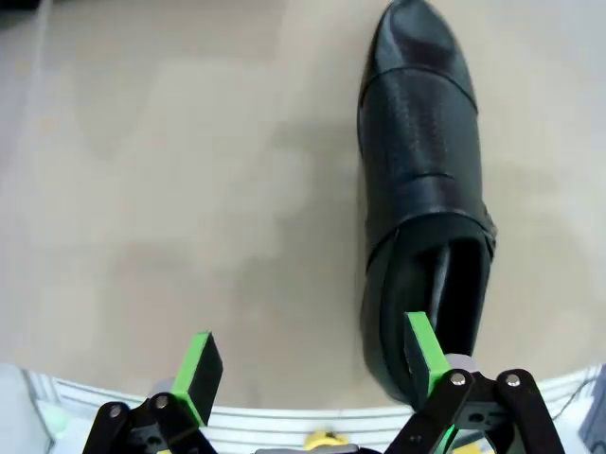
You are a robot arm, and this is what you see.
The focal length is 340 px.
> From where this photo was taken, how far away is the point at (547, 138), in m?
0.240
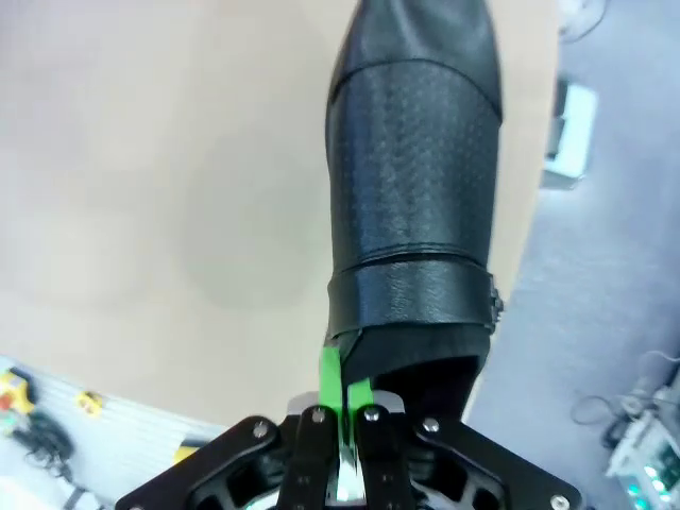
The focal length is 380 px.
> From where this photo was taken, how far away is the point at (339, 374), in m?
0.122
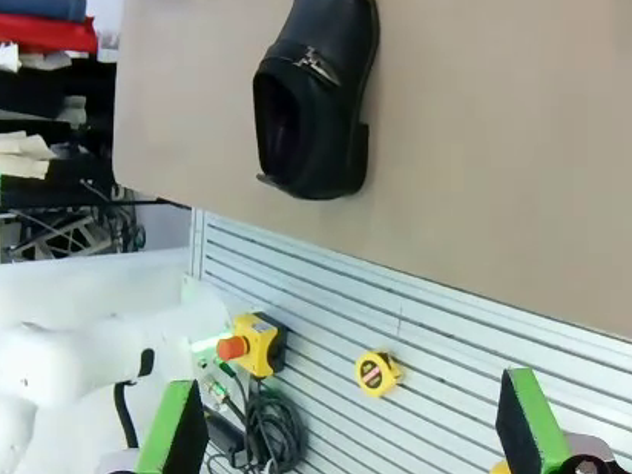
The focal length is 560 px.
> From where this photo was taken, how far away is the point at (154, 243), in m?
2.954
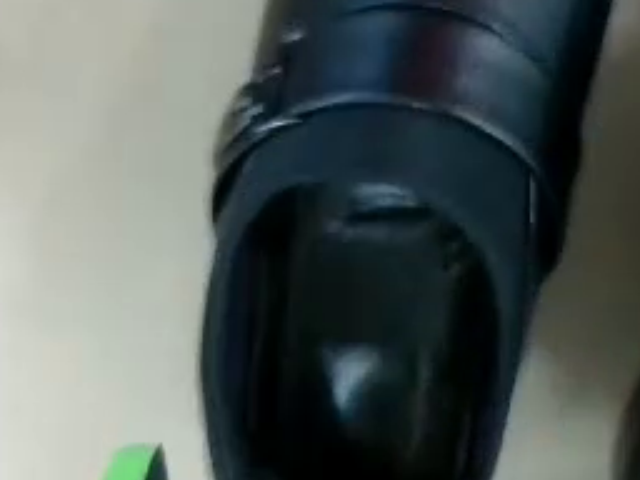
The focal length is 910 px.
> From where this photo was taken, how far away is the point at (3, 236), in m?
0.290
